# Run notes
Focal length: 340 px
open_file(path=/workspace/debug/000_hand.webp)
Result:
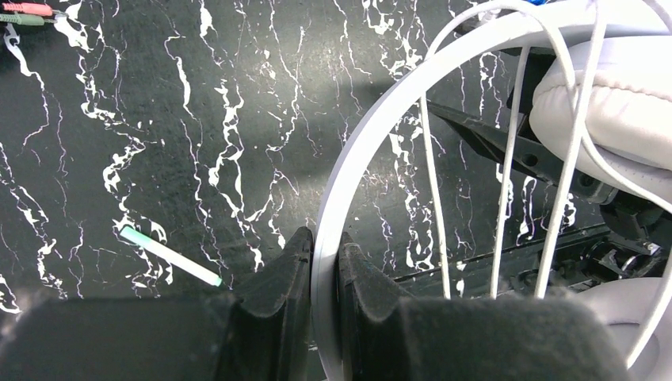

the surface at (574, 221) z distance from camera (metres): 0.506
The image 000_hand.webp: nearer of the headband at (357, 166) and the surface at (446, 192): headband at (357, 166)
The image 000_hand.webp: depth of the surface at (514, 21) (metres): 0.103
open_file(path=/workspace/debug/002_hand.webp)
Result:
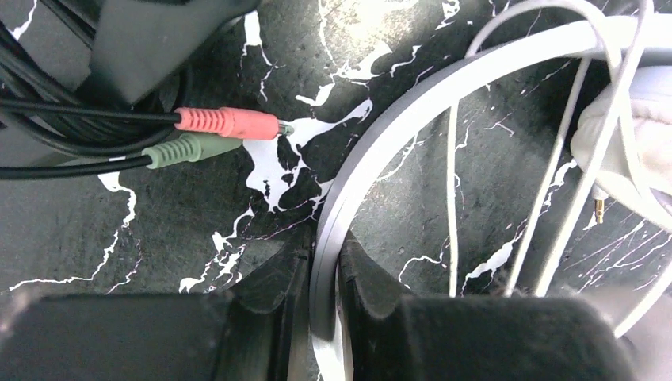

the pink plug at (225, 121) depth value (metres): 0.094
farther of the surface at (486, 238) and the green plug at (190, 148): surface at (486, 238)
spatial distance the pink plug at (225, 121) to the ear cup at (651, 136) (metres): 0.133
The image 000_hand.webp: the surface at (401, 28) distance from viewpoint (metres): 0.393
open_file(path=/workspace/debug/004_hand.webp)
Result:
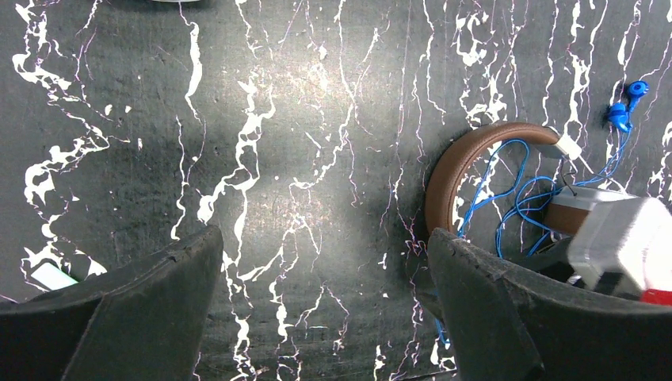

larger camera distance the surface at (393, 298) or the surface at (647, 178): surface at (647, 178)
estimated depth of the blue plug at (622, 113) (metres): 0.342
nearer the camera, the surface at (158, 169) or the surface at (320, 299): surface at (158, 169)
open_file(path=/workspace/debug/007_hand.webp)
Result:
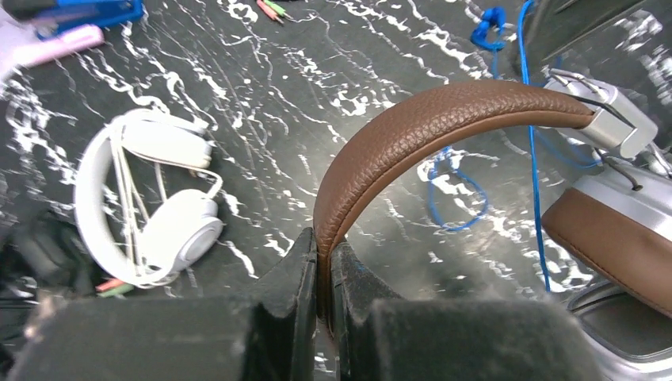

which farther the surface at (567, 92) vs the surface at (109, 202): surface at (109, 202)
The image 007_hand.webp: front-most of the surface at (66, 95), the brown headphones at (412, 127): brown headphones at (412, 127)
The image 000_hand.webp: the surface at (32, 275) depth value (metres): 0.371
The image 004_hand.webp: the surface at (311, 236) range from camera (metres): 0.287
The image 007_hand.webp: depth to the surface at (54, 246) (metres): 0.362
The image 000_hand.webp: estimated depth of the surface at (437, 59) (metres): 0.104
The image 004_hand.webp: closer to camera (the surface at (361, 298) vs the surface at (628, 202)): surface at (628, 202)
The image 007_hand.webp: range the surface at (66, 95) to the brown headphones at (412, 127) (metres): 0.527
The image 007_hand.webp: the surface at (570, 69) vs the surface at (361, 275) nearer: surface at (361, 275)
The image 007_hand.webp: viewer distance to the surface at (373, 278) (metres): 0.089
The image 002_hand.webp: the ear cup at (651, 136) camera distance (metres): 0.109
